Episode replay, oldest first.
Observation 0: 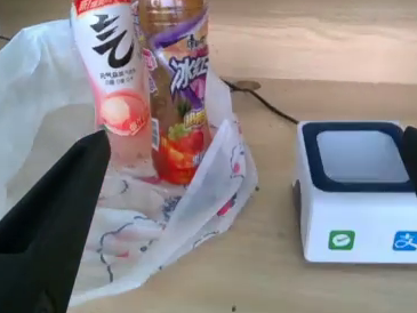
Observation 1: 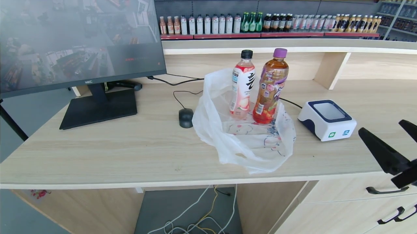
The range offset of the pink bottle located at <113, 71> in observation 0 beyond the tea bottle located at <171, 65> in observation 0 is 52 mm.
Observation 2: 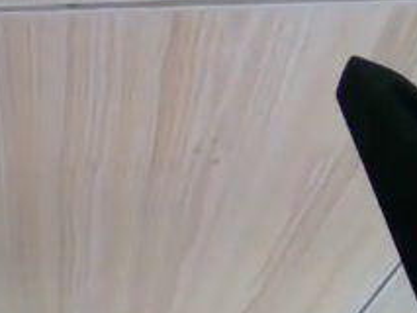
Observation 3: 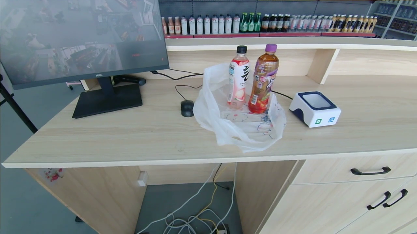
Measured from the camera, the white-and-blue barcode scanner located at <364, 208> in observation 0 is 272 mm away.
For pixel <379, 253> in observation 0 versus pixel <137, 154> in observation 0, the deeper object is pixel <137, 154> in observation 0.
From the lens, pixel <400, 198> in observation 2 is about 114 mm away.
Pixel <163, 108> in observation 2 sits 533 mm from the camera.
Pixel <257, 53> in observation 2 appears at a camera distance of 502 mm.
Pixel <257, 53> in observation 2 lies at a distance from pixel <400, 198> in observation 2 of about 397 mm.
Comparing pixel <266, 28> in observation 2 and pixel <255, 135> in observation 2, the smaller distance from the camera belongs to pixel <266, 28> in observation 2.
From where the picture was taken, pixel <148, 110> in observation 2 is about 531 mm away.
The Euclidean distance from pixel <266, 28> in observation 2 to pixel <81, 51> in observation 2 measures 134 mm.
